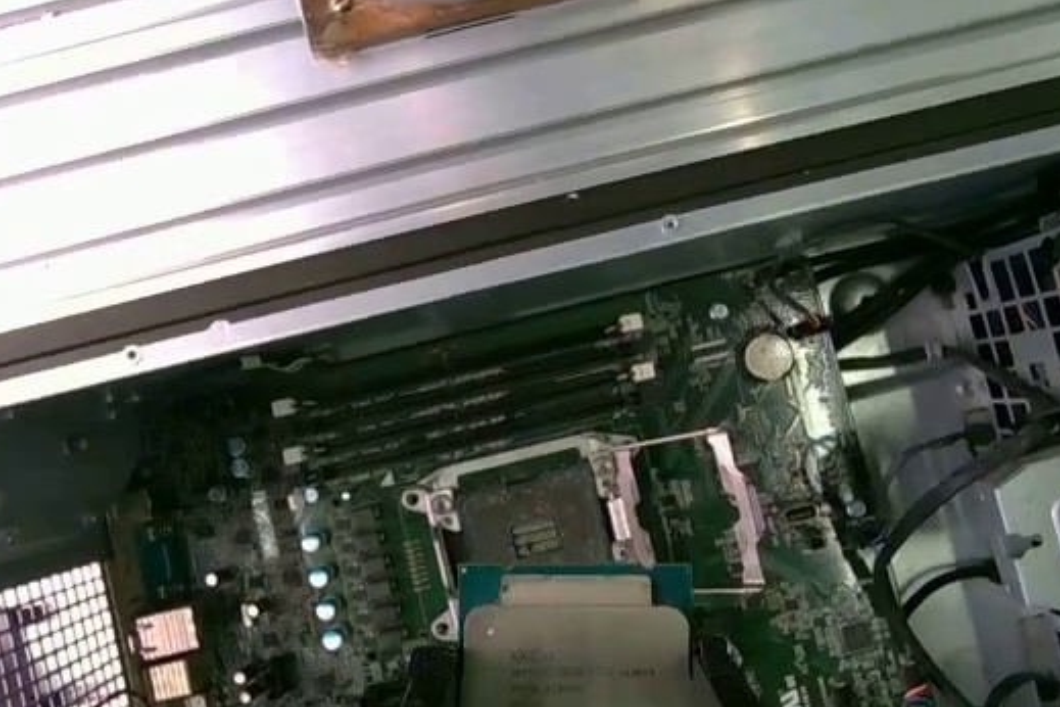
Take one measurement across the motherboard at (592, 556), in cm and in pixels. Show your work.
Physical span ≈ 30.0 cm
Opposite edges: (137, 635), (866, 510)
Span in pixels = sqrt((866 - 137)^2 + (635 - 510)^2) = 740 px
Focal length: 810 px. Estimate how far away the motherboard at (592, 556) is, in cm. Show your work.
Depth = focal length * physical span / span in pixels = 810 * 30.0 / 740 = 32.8 cm
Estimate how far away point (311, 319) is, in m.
0.201
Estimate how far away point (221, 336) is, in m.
0.201
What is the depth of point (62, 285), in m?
0.375
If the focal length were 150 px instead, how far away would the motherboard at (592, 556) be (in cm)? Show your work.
Depth = focal length * physical span / span in pixels = 150 * 30.0 / 740 = 6.1 cm
